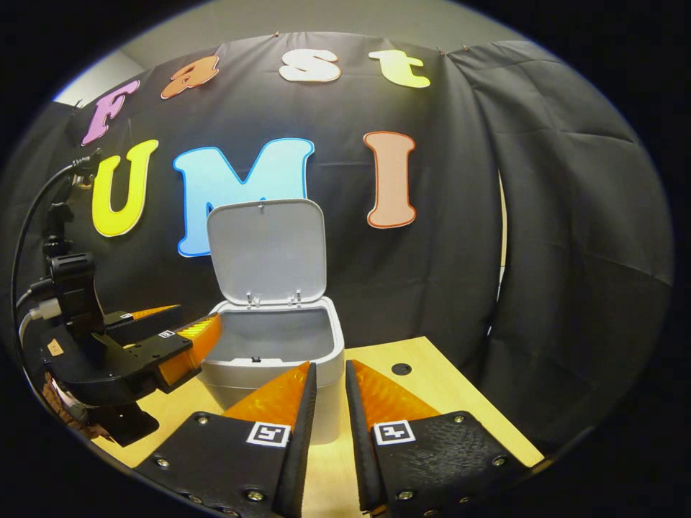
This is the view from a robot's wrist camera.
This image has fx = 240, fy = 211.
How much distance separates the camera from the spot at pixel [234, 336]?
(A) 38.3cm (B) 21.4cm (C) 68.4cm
(A) 38.3cm
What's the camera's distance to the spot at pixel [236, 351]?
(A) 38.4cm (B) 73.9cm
(A) 38.4cm
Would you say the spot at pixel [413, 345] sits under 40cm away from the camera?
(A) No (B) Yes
(A) No
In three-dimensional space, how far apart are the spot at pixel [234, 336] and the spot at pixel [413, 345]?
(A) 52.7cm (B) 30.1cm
(A) 52.7cm
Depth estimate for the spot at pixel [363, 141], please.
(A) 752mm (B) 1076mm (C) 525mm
(C) 525mm
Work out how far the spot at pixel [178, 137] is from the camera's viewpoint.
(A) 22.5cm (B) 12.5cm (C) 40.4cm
(C) 40.4cm
